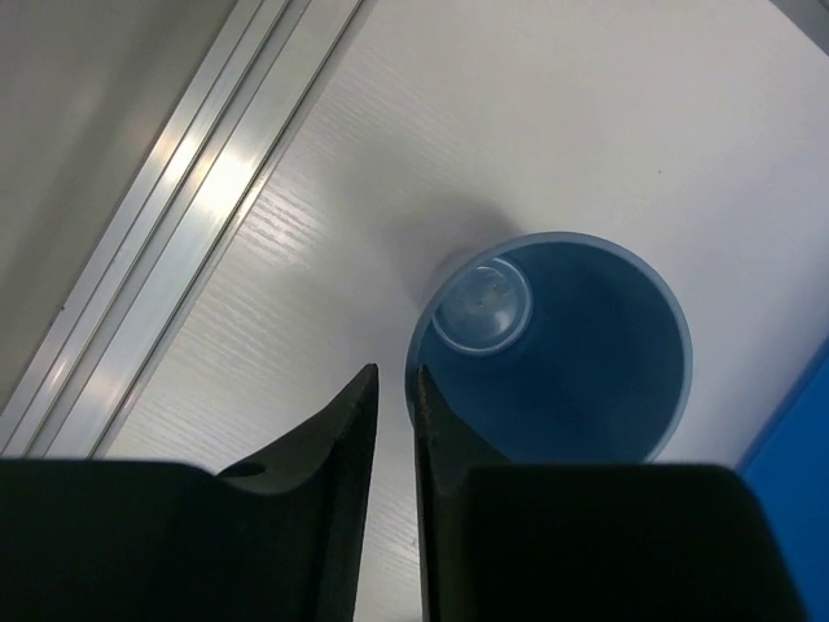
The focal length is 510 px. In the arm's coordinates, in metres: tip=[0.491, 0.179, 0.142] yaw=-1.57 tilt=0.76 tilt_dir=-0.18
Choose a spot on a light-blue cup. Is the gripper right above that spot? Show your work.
Light-blue cup: at (553, 342)
Spot straight below the gripper: (365, 316)
Gap right in the picture ≈ 0.078 m
Gap up in the picture ≈ -0.005 m
Picture right, in the arm's axes = (cos(yaw), sin(yaw)) = (cos(-1.57), sin(-1.57)) = (0.001, -1.000)
Picture up, in the arm's axes = (-sin(yaw), cos(yaw)) = (1.000, 0.001)
Move = gap right * picture right + gap up * picture up = 0.078 * (0.001, -1.000) + (-0.005) * (1.000, 0.001) = (-0.005, -0.078) m
Target = tip + move = (0.491, 0.179) + (-0.005, -0.078) = (0.486, 0.101) m
Distance to move = sqrt((-0.005)^2 + (-0.078)^2) = 0.078 m
Lined up (within 0.02 m)? 0.078 >= 0.02, so no
